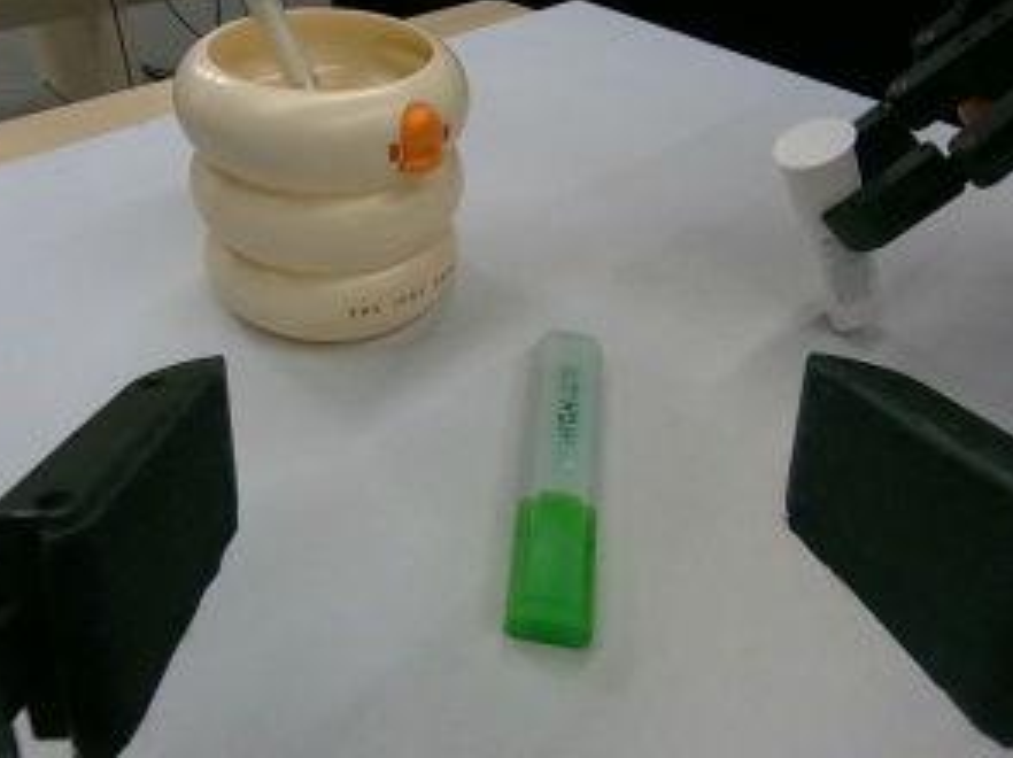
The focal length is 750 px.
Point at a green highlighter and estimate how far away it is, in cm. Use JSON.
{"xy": [556, 484], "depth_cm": 23.2}
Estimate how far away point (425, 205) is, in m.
0.26
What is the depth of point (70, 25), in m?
1.69
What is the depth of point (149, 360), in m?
0.28
